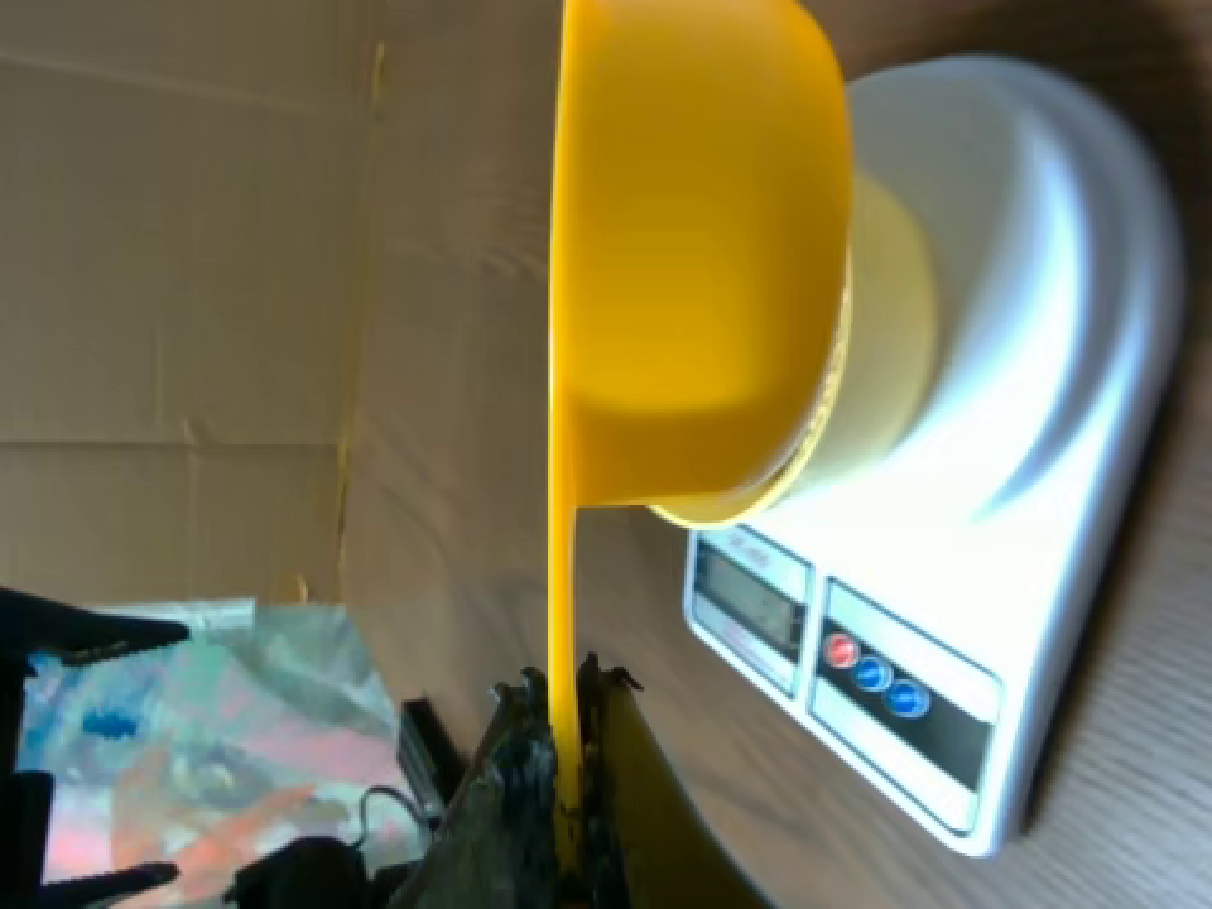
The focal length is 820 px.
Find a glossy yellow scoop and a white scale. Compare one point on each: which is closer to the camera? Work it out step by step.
Glossy yellow scoop: pixel (703, 152), depth ≈ 9.6 cm
White scale: pixel (892, 597), depth ≈ 25.3 cm
Compare the depths: 9.6 < 25.3
Answer: glossy yellow scoop
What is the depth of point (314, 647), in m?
1.088
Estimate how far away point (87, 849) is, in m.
1.030
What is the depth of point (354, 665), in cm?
112.0
